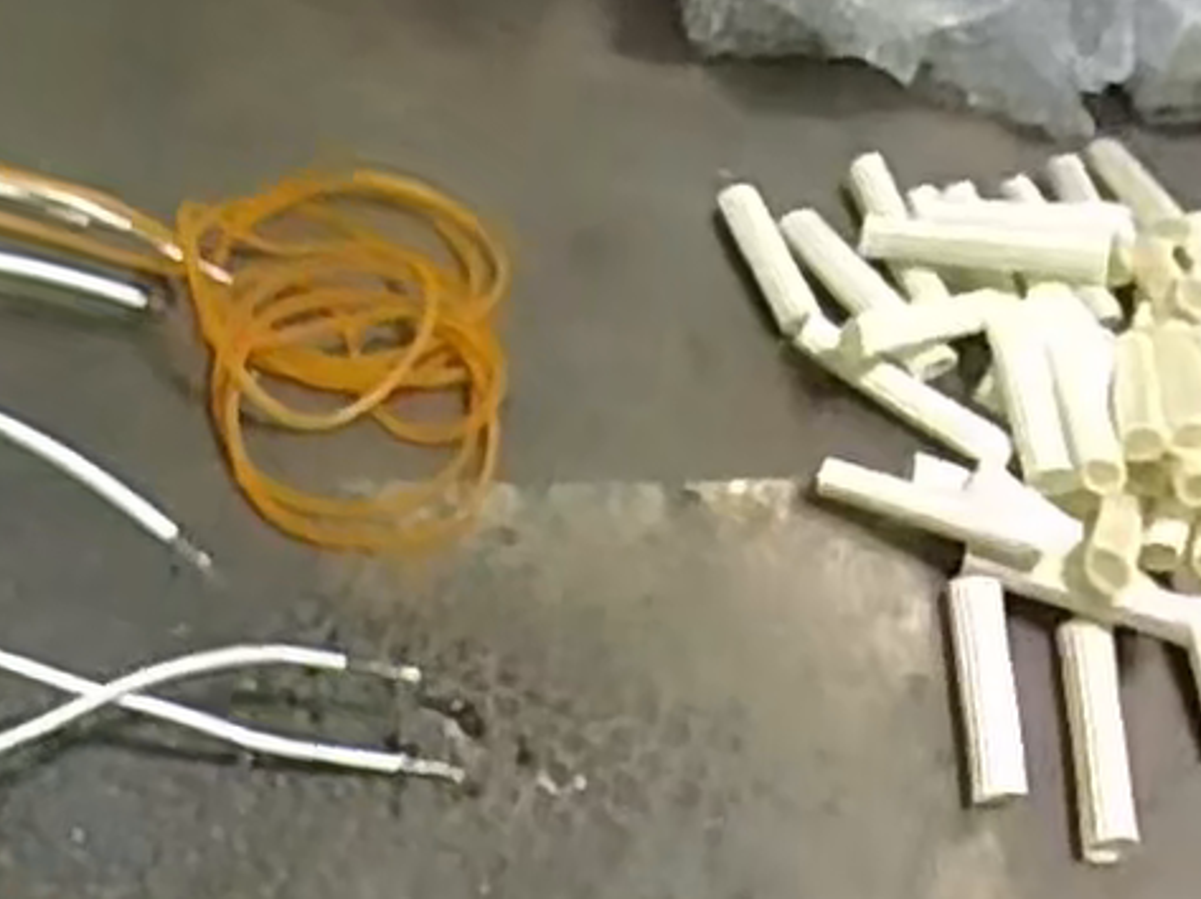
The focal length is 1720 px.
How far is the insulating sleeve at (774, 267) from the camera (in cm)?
33.3
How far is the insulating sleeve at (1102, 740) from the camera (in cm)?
27.1
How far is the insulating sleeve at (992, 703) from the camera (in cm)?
27.5
